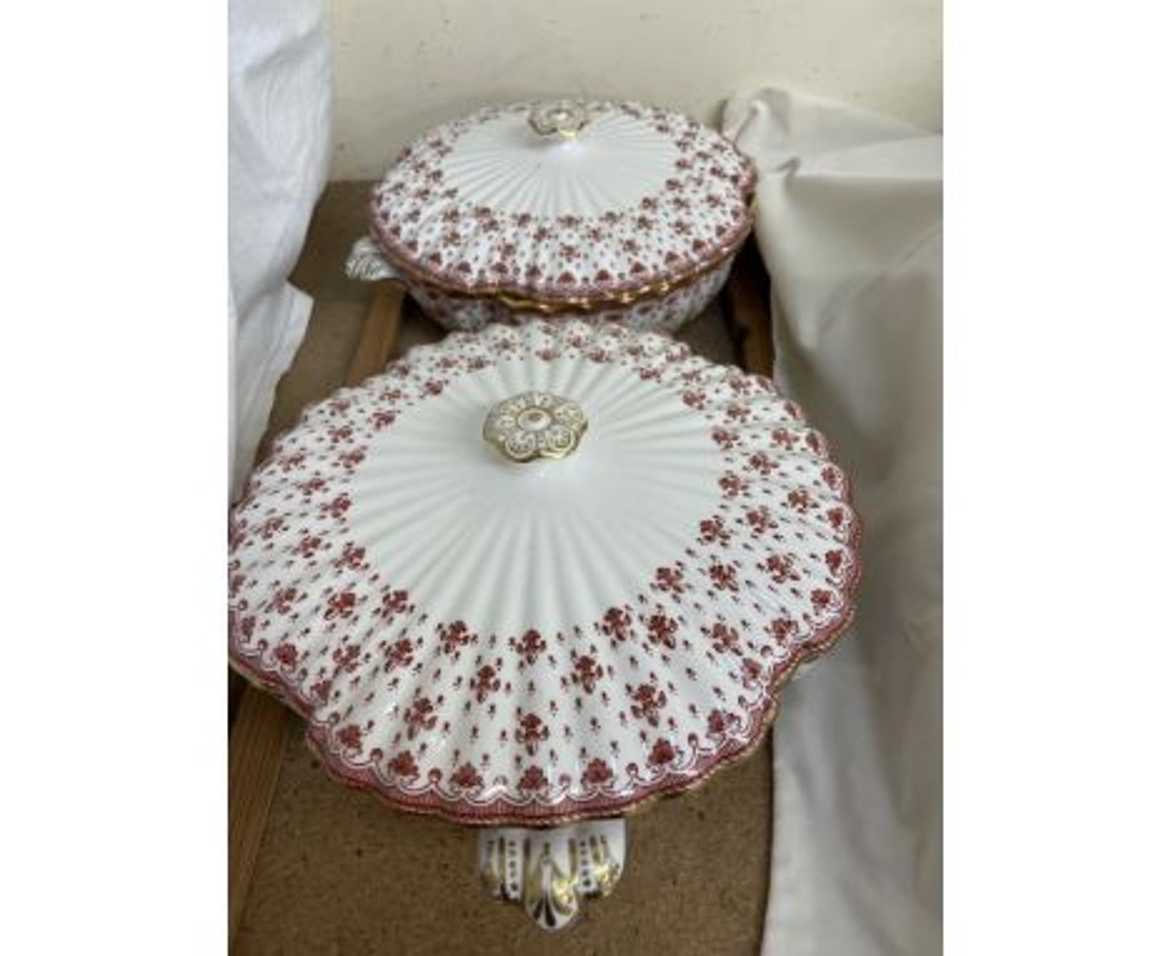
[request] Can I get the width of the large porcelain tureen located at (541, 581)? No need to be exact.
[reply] 0.24m.
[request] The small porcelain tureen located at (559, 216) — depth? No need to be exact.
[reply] 0.90m.
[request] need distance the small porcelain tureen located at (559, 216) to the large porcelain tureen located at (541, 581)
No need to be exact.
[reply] 0.29m.
